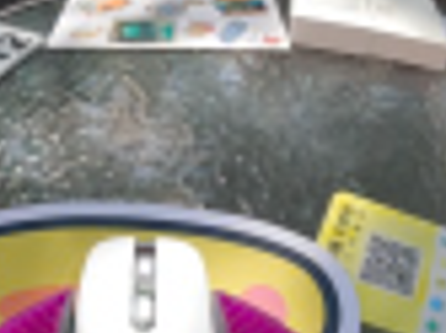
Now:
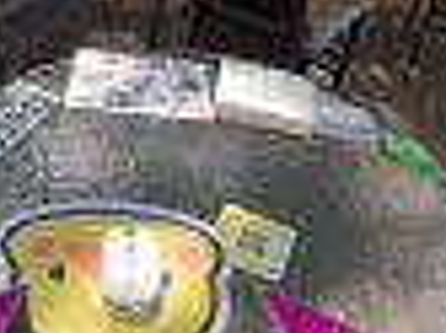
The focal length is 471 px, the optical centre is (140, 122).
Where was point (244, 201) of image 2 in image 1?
[363, 183]
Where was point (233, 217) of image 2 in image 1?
[349, 218]
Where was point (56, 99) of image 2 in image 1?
[36, 40]
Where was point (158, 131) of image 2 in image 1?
[202, 73]
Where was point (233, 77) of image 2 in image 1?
out of view
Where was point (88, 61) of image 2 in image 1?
out of view
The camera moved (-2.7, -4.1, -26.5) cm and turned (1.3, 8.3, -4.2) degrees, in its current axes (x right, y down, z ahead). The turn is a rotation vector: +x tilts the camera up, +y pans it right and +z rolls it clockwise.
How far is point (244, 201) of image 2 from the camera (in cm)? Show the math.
Match in image 1: (363, 183)
Lens distortion: too large to triangulate
Depth by eye ≈ 55.0 cm
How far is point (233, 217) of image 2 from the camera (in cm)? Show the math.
Match in image 1: (349, 218)
Lens distortion: too large to triangulate
Depth by eye ≈ 52.9 cm
